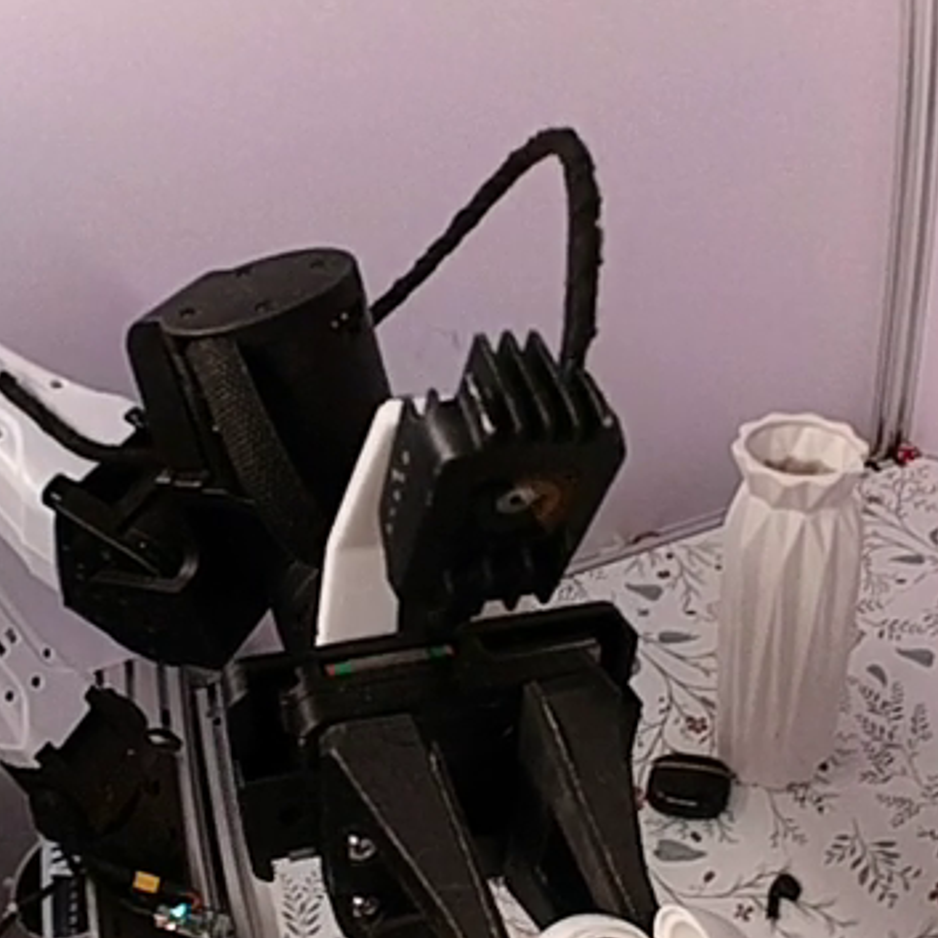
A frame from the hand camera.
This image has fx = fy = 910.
Prompt: Sliding the white vase straight sideways out of the frame, which way is the longer trip, right or left?
Response: left

Prompt: If the robot shifts sideways to the camera's right, does it go away from or toward the white vase?
Response: toward

